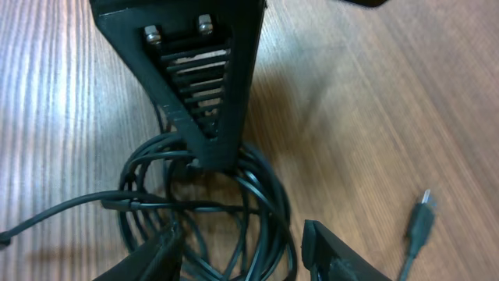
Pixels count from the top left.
gap fingertips the black plug at [422, 215] (inches): 6.0
